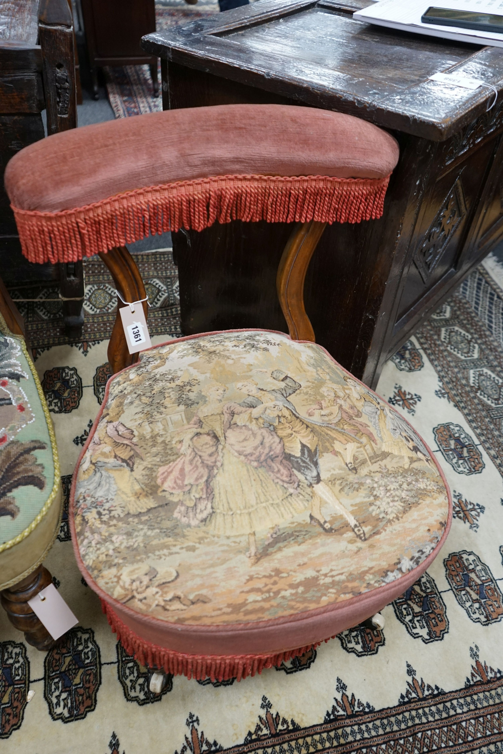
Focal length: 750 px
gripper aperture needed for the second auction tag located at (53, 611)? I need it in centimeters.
4.6
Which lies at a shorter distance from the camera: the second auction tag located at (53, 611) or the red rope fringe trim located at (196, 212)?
red rope fringe trim
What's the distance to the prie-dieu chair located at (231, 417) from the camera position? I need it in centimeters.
99.9
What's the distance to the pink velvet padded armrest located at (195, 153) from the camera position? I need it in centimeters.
89.0
